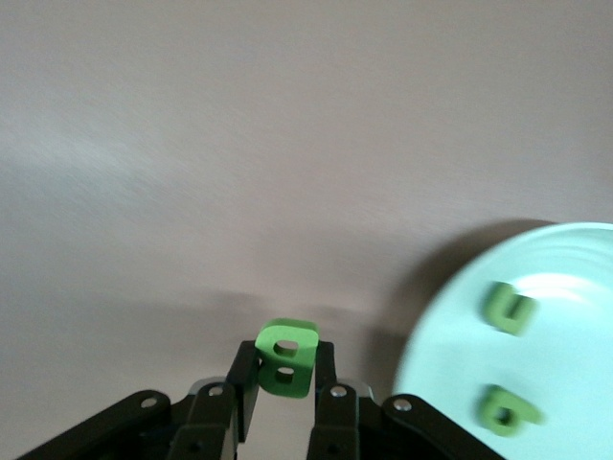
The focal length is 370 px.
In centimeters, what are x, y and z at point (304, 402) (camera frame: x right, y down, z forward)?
(-0.3, 9.4, 20.8)

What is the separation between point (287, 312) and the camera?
0.671 ft

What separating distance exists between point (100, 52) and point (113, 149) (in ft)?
0.163

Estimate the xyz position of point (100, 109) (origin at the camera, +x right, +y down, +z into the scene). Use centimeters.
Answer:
(-10.9, -6.5, 19.1)

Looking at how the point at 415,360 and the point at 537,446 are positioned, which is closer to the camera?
the point at 415,360

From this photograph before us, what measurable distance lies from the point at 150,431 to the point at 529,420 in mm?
204

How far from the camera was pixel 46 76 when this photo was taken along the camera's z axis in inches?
7.43

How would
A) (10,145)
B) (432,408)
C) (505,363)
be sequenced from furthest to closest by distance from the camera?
1. (505,363)
2. (10,145)
3. (432,408)

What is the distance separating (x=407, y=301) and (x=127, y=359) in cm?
15.7

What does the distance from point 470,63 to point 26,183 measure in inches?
9.69

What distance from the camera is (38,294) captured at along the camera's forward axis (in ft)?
0.638

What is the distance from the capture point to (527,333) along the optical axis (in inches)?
8.28

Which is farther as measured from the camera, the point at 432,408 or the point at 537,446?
the point at 537,446

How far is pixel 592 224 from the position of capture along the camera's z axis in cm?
18.6

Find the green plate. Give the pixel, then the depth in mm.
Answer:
(575, 364), 214 mm

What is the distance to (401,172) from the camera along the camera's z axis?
0.205m

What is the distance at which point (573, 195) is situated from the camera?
213 millimetres

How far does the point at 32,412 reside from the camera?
198 mm
